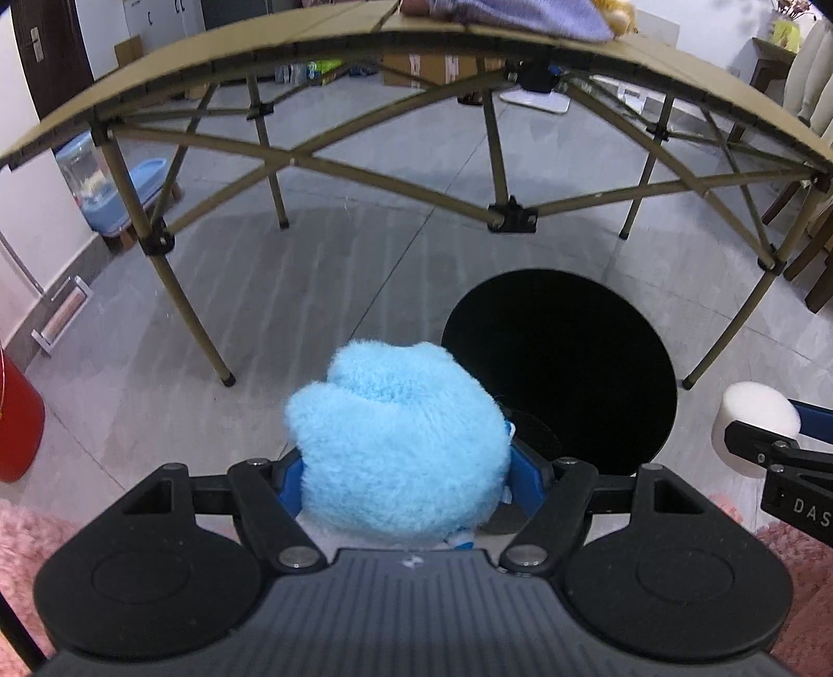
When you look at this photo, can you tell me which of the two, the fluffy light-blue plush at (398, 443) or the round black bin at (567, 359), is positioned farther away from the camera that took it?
round black bin

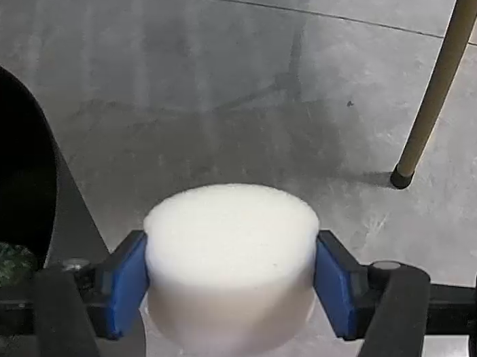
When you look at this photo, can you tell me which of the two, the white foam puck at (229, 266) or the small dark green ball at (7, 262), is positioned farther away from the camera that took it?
small dark green ball

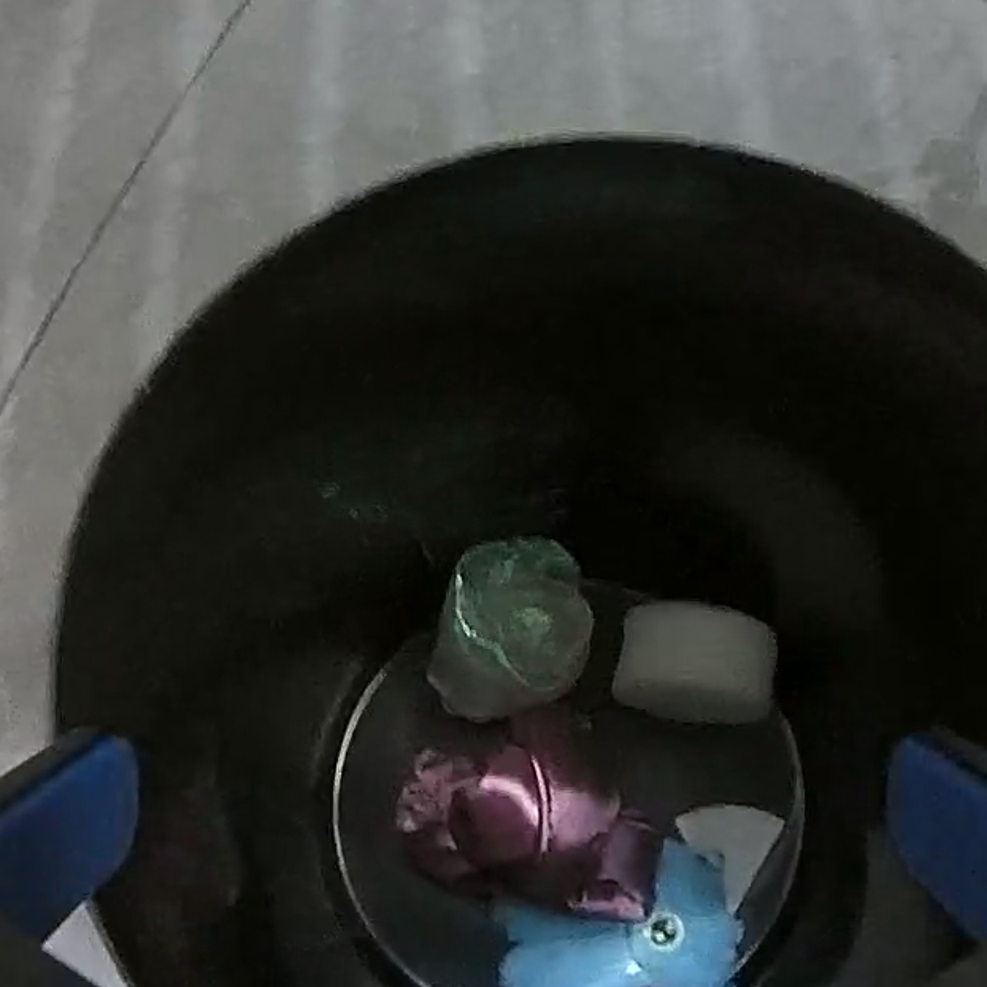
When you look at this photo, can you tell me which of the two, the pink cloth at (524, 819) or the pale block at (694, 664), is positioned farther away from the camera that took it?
pale block

